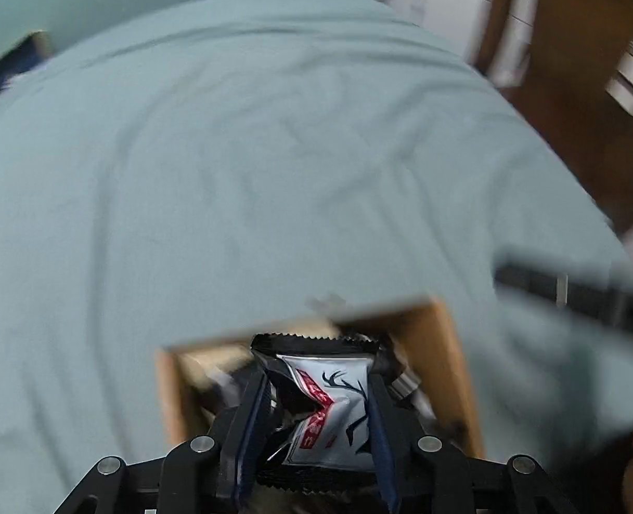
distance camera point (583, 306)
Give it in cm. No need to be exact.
Around 8 cm.
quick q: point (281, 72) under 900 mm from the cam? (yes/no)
Yes.
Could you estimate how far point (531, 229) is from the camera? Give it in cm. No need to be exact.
Around 31 cm.
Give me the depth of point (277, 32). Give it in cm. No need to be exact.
Around 49 cm.
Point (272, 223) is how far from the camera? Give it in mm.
Around 289 mm.
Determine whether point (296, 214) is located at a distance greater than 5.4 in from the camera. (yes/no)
Yes.
